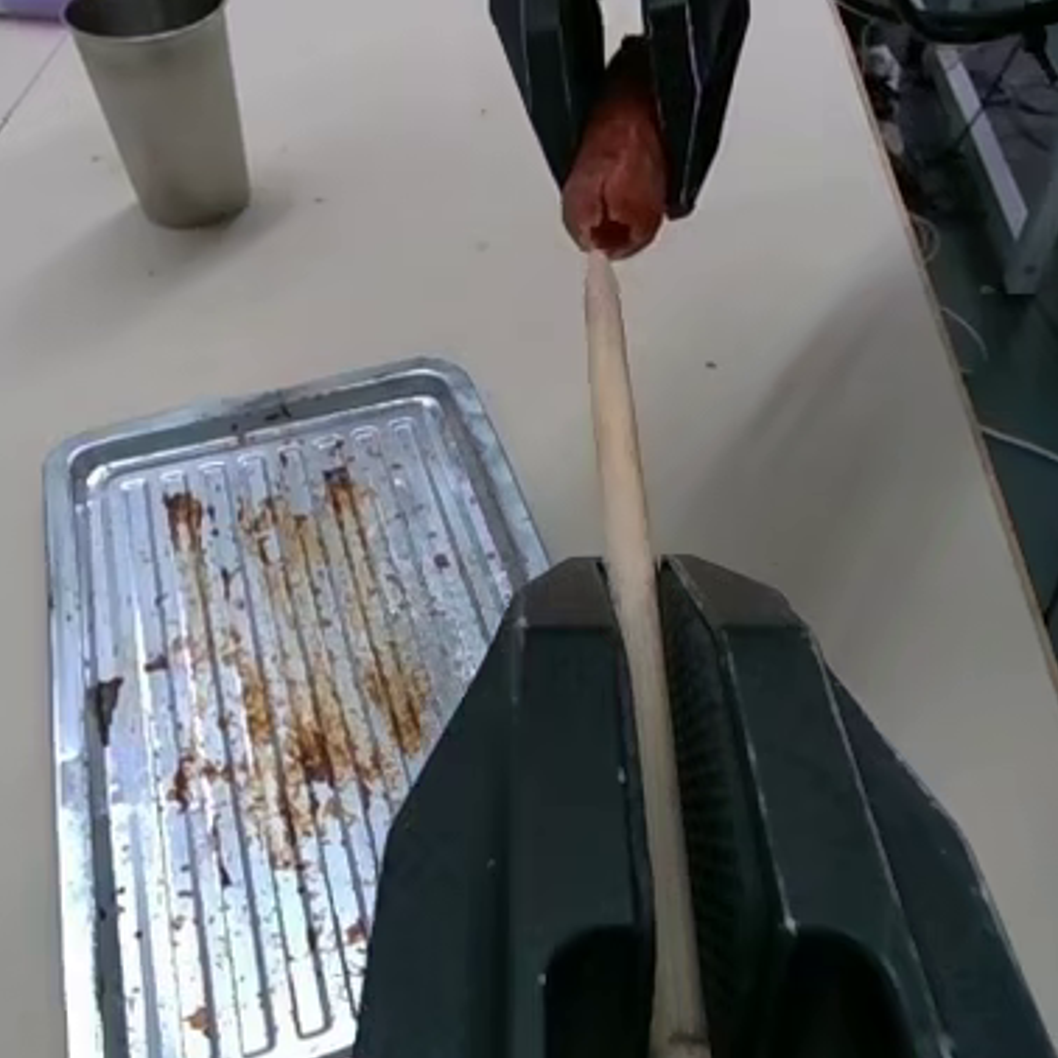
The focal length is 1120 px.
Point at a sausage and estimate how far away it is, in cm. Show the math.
Location: (614, 197)
Opposite edges: (580, 148), (661, 148)
Size in the image = 661 − 580 = 81 px
True size ≈ 1.2 cm
Depth = focal length × true size ÷ size in the image = 1120 × 1.2 ÷ 81 = 16.6 cm
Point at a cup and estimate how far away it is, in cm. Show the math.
Location: (152, 43)
Opposite edges: (102, 107), (232, 91)
Size in the image = √((232 − 102)² + (107 − 91)²) = 131 px
True size ≈ 4.8 cm
Depth = focal length × true size ÷ size in the image = 1120 × 4.8 ÷ 131 = 41.0 cm
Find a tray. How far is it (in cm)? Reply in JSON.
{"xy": [289, 566], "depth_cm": 32.3}
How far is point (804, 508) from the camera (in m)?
0.341
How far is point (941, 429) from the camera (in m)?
0.366
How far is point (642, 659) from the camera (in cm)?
8.6
